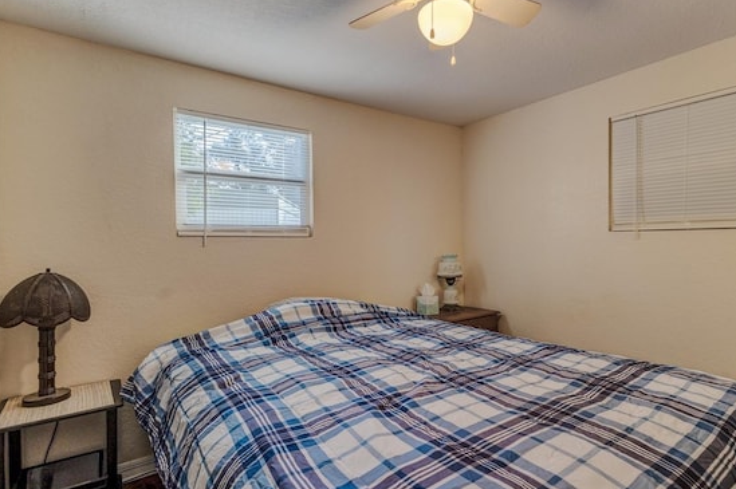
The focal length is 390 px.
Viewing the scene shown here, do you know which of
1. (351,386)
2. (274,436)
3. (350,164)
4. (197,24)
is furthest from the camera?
(350,164)

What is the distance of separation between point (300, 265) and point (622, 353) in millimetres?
2283

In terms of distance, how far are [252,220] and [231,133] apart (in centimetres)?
59

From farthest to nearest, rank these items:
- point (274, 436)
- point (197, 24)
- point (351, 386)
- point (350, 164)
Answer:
point (350, 164)
point (197, 24)
point (351, 386)
point (274, 436)

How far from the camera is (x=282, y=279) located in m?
2.78

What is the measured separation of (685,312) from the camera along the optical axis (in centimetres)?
218

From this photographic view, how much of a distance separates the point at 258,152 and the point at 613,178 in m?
2.44

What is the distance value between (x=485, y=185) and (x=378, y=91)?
1298 millimetres

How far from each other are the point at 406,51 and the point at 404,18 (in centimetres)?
33

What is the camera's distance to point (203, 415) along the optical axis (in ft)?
4.56

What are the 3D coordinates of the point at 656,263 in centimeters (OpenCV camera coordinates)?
(181, 12, 232)

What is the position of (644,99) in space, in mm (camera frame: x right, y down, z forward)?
(1756, -918, 2370)

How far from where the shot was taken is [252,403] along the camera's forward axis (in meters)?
1.39

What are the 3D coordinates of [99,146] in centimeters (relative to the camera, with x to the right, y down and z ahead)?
(-146, -53, 223)

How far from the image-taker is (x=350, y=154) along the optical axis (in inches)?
121

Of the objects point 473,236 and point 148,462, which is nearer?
point 148,462

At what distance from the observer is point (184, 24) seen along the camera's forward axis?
2020 mm

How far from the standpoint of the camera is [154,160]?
2.37 m

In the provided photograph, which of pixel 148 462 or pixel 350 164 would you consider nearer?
pixel 148 462

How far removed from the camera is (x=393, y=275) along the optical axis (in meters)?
3.29

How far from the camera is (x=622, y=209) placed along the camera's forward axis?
2509 millimetres

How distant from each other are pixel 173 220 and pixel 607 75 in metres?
2.93

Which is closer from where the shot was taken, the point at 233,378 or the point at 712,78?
the point at 233,378
